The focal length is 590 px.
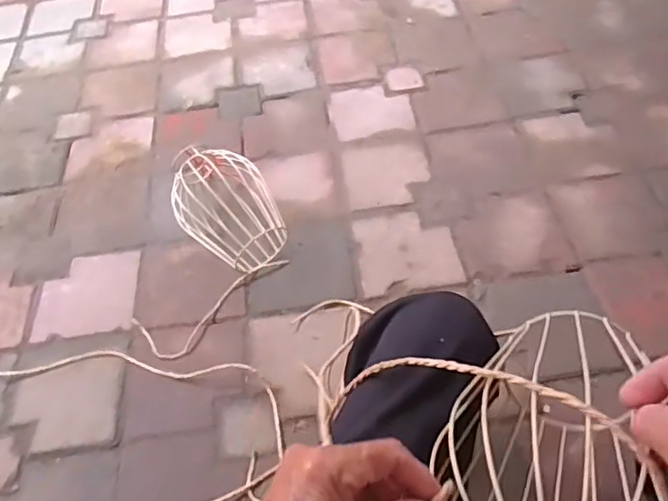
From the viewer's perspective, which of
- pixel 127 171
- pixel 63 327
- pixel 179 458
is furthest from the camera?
pixel 127 171

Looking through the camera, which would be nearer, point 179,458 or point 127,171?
point 179,458

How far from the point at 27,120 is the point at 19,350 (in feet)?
2.272

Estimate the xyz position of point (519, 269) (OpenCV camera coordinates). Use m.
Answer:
(0.347, 0.035, 1.109)

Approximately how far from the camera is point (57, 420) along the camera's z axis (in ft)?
3.216

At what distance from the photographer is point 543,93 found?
1369mm

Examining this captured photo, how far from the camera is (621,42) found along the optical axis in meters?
1.452

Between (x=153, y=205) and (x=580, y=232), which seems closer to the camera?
(x=580, y=232)

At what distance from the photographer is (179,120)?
1432mm

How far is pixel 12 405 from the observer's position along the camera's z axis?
1.009m

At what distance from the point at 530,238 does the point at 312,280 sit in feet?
1.387

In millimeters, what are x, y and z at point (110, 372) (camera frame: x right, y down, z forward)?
(-386, 210, 1021)

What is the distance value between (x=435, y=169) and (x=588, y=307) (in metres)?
0.425

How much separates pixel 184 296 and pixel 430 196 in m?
0.531

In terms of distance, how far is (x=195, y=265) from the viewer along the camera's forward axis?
1.157 meters

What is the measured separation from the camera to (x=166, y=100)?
1.492 meters

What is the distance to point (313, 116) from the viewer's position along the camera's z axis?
1408 millimetres

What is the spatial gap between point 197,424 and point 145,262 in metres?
0.379

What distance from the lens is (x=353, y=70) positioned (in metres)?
1.499

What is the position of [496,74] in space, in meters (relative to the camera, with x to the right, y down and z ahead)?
(0.393, -0.425, 1.430)

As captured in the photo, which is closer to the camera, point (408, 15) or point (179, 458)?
point (179, 458)

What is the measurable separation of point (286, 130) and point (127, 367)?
0.648 m

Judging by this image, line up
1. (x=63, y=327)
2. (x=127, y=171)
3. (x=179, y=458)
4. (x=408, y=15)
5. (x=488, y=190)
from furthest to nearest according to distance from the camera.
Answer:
(x=408, y=15)
(x=127, y=171)
(x=488, y=190)
(x=63, y=327)
(x=179, y=458)
